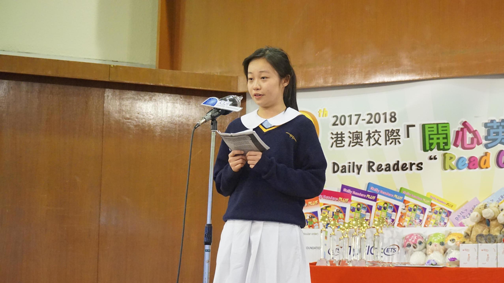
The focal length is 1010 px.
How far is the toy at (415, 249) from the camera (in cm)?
513.0
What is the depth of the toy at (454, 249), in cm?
505.3
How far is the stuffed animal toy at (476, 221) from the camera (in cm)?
496.7
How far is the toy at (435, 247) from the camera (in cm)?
508.4
